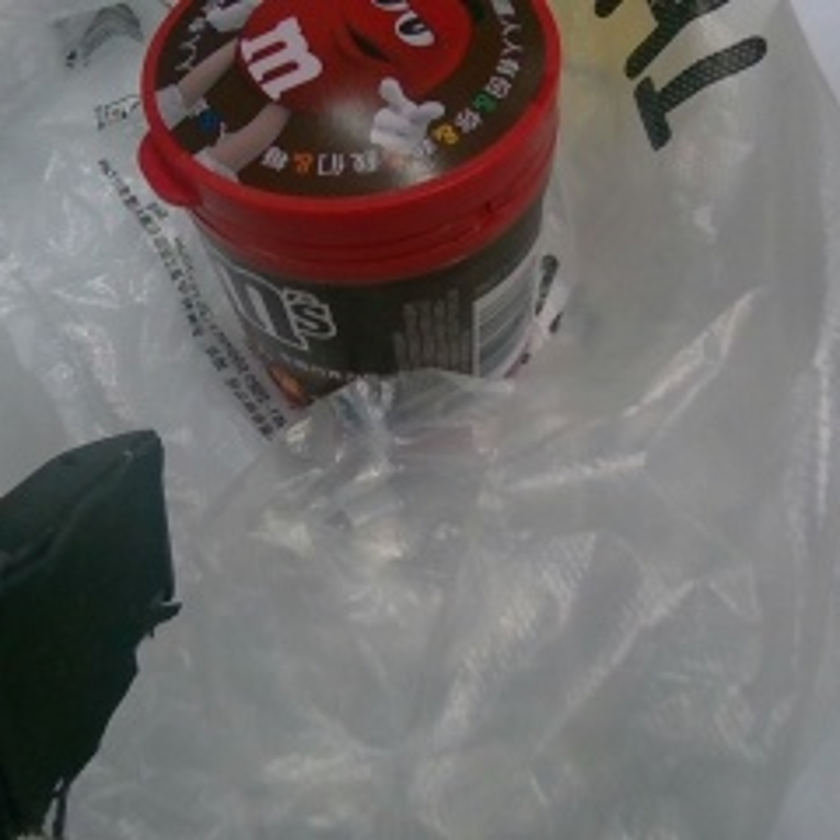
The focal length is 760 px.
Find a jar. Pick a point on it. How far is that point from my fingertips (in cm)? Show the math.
Where the fingertips would meet: pixel (499, 463), depth ≈ 11.2 cm
Jar: pixel (355, 194), depth ≈ 10.3 cm
Forward = object depth − fingertip depth = 10.3 − 11.2 = -0.9 cm
Right of the fingertips ≈ -2.0 cm
Down from the fingertips ≈ -3.7 cm
Total distance = √(forward² + right² + down²) = √((-0.9)² + (-2.0)² + (-3.7)²) = 4.3 cm
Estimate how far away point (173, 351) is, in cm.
17.4
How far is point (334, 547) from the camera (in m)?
0.123
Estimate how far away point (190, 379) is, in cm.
17.0
